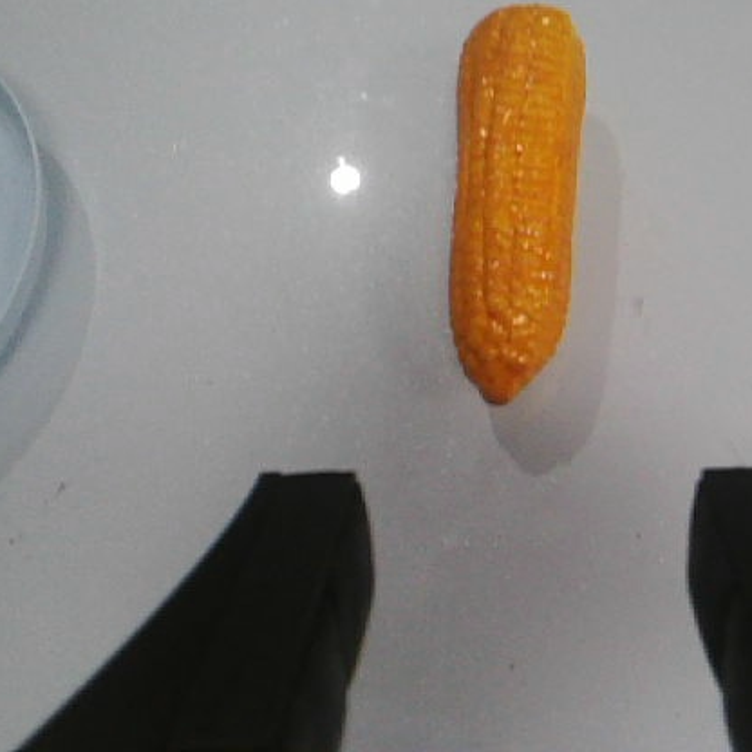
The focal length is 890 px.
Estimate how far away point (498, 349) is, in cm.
26.5
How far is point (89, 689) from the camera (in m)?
0.07
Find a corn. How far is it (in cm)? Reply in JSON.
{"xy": [523, 56], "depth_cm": 28.4}
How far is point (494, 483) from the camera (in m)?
0.28
